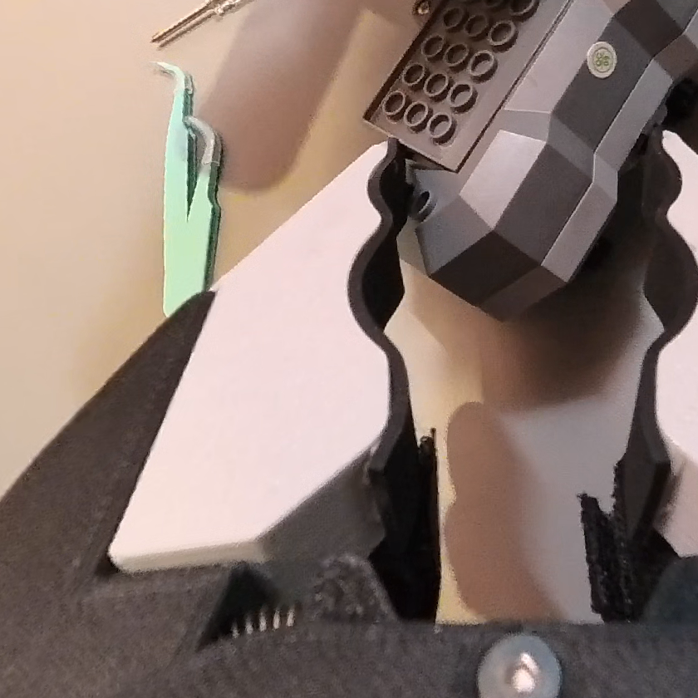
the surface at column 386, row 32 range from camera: 211 millimetres
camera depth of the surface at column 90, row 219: 260 millimetres
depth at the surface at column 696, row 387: 72 millimetres
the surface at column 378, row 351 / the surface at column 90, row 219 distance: 203 millimetres
